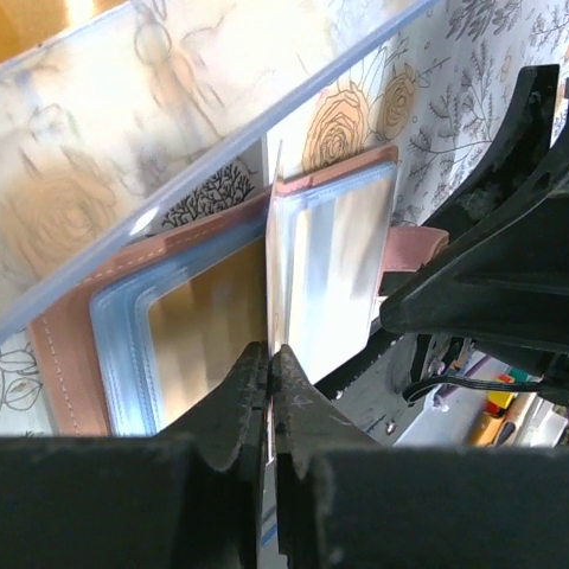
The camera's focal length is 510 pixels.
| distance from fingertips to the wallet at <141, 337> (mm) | 36 |
